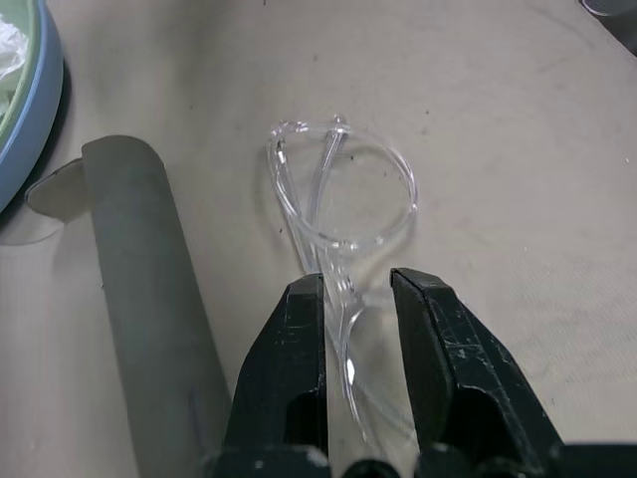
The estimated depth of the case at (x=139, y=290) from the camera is 11.6 centimeters.
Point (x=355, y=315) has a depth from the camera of 12.2 centimeters.
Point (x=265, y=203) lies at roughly 14.4 centimeters from the camera.
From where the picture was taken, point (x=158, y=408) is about 10.7 centimeters away.
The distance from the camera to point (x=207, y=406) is 10.3 centimeters.
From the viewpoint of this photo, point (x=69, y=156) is 17.6 centimeters away.
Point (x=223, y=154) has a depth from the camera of 15.6 centimeters.
